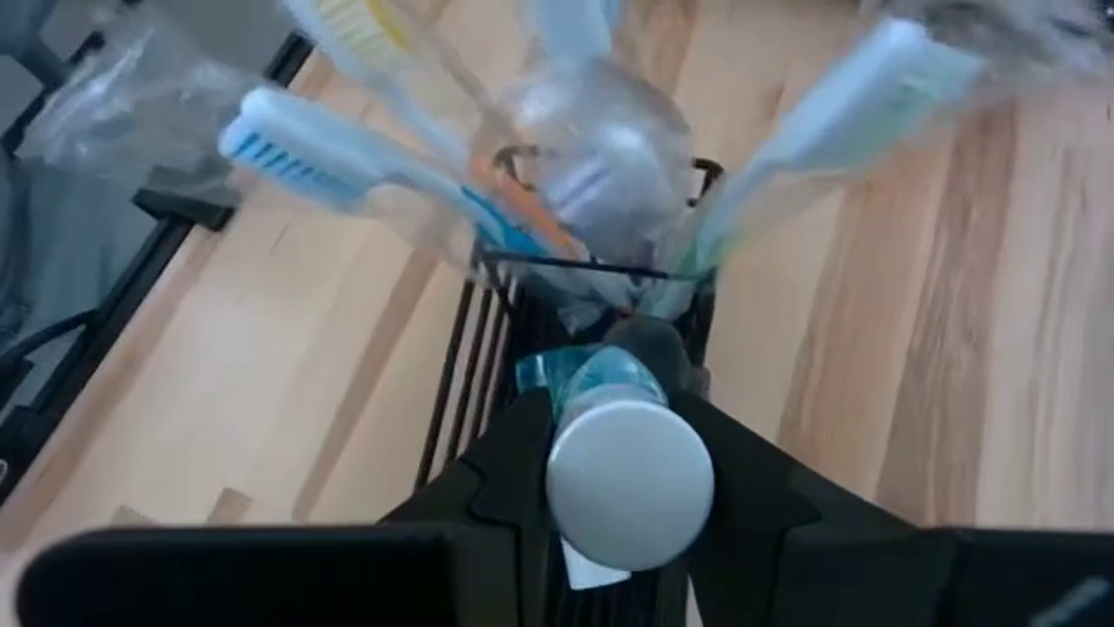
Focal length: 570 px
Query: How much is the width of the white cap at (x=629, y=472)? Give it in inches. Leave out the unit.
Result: 0.8
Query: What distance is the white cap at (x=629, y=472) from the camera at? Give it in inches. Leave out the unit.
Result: 2.8
